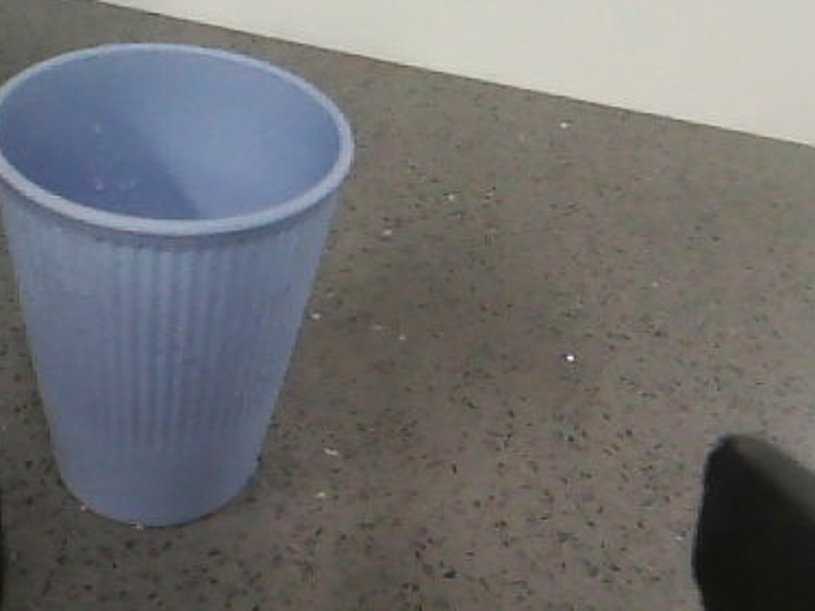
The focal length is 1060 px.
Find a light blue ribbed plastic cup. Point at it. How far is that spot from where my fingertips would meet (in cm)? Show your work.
Where the fingertips would meet: at (370, 518), depth ≈ 11.7 cm
Light blue ribbed plastic cup: at (170, 175), depth ≈ 27.6 cm
Forward = object depth - fingertip depth = 27.6 - 11.7 = 15.9 cm
Right of the fingertips ≈ -5.1 cm
Down from the fingertips ≈ -4.6 cm
Total distance = √(forward² + right² + down²) = √(15.9² + (-5.1)² + (-4.6)²) = 17.3 cm
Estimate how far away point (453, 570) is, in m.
0.285
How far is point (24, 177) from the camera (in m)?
0.238
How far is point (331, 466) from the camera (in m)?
0.309
